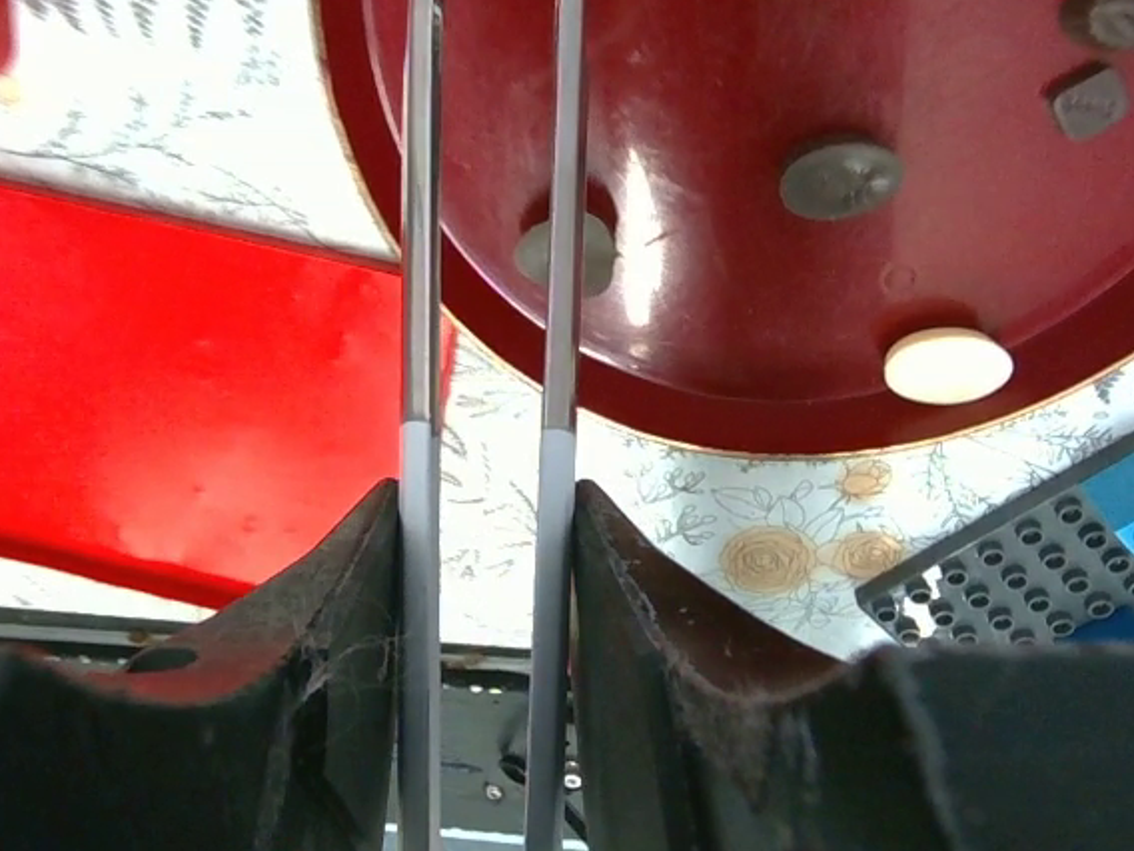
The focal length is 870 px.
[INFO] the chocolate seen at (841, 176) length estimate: 37 millimeters
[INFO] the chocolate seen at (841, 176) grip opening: 24 millimeters
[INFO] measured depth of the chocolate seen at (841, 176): 266 millimeters
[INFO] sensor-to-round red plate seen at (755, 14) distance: 263 millimeters
